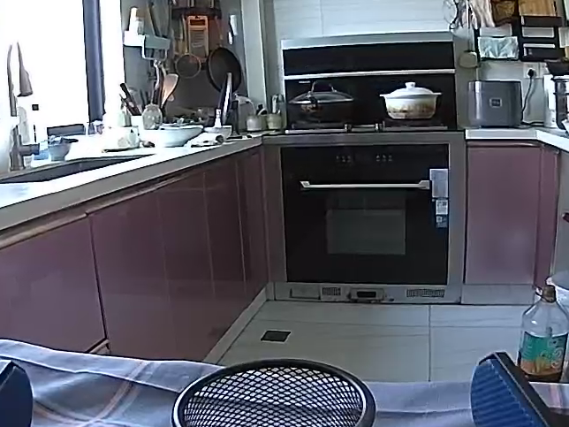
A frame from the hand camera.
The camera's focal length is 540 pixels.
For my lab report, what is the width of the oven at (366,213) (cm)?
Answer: ~84.2 centimeters
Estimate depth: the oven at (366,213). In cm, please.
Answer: ~238.3 centimeters
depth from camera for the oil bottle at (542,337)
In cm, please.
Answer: ~152.8 centimeters
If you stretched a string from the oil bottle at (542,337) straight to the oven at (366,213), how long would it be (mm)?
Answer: ~1032 millimeters
